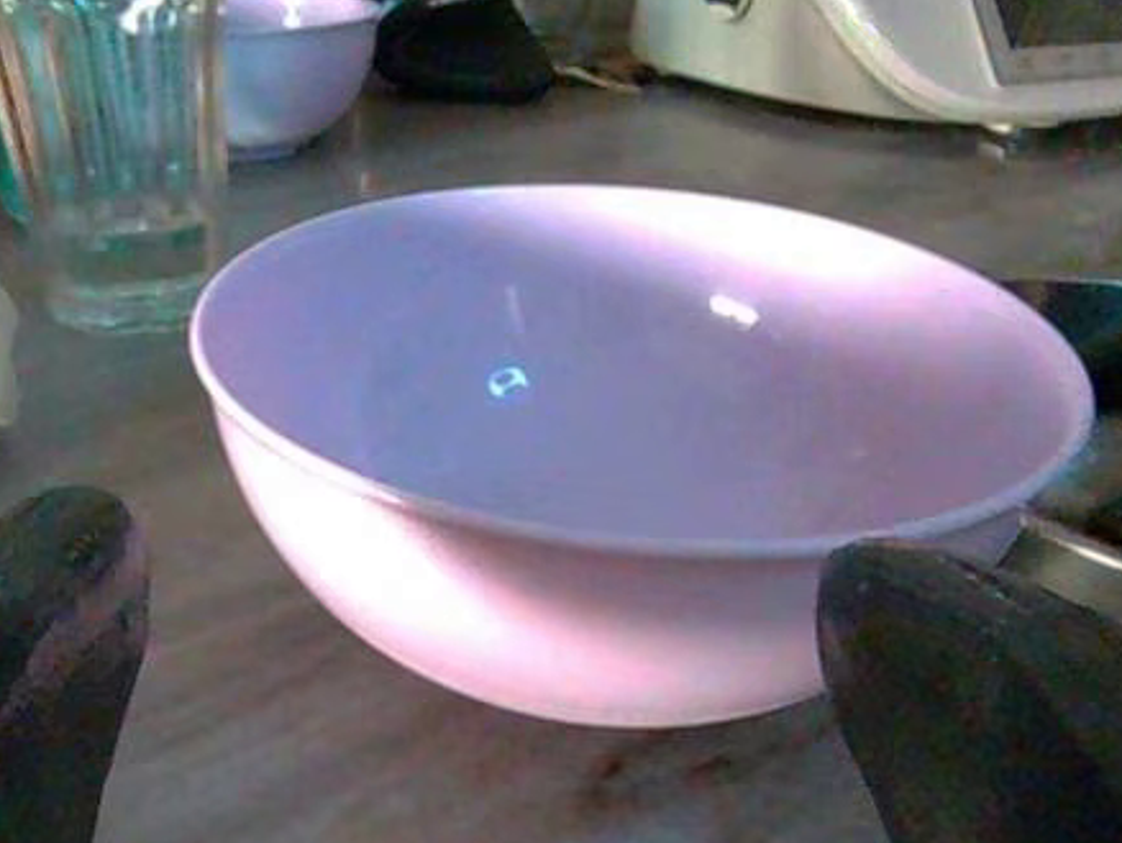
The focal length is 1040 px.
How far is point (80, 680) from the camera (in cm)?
8.0
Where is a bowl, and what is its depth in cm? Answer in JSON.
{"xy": [564, 434], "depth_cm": 22.4}
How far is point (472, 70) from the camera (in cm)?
57.3
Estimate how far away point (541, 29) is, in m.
0.654
